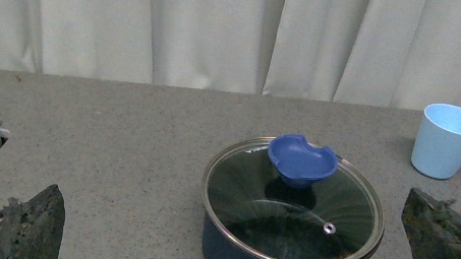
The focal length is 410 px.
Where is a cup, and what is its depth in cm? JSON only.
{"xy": [452, 130], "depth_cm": 56.1}
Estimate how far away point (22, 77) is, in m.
0.73
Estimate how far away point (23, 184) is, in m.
0.50
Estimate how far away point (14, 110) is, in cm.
63.9
